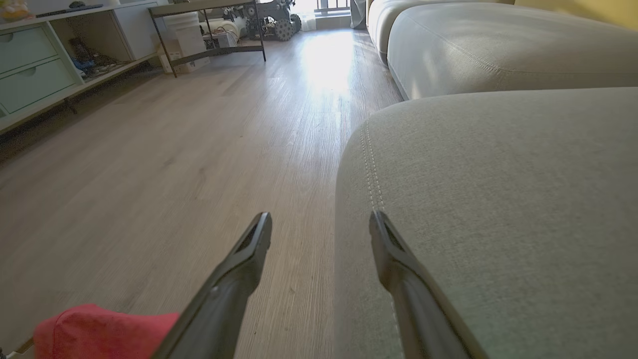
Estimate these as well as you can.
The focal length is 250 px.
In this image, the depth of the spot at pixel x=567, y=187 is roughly 0.157m.
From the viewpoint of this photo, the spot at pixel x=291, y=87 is 1.454m away.
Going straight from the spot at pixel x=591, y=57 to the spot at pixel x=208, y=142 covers 1.110m.
